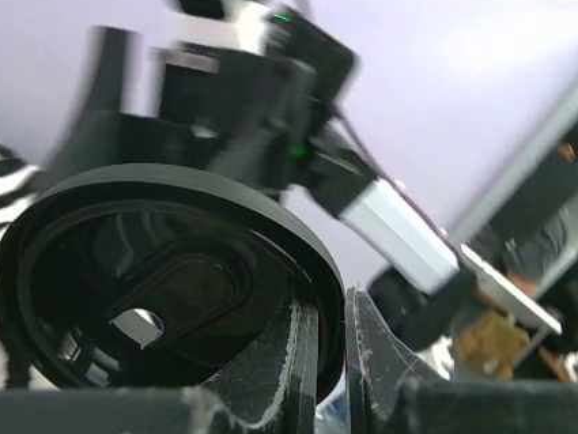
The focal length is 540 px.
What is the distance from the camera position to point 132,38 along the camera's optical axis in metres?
0.34

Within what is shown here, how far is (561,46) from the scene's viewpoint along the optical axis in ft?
2.77

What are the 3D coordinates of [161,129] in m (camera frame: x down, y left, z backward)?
(-0.054, 0.078, -0.342)

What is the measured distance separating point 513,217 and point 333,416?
27.40 inches

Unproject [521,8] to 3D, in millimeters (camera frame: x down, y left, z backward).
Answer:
(-326, -363, -808)

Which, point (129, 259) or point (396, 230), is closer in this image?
point (129, 259)

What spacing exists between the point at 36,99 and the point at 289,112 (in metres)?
0.58

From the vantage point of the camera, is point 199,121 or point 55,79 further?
point 55,79

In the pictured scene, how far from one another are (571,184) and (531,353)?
3.16 m

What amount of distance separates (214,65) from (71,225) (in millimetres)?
228

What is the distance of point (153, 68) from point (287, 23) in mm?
423

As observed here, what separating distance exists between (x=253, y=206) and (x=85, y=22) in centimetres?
71.1

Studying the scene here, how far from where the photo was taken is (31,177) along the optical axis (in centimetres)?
72.9

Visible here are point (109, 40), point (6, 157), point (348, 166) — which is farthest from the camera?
point (6, 157)

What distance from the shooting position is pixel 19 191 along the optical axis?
0.70 m

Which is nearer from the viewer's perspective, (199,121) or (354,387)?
(354,387)

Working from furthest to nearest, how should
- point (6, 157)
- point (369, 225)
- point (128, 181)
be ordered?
point (6, 157)
point (369, 225)
point (128, 181)

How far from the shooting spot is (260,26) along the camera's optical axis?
14.51 inches

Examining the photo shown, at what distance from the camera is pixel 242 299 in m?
0.14

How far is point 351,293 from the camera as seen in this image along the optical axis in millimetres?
134

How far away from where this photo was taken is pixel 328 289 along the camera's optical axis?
5.39 inches

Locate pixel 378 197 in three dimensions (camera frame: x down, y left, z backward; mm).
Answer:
(-17, -81, -477)

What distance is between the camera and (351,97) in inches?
32.96
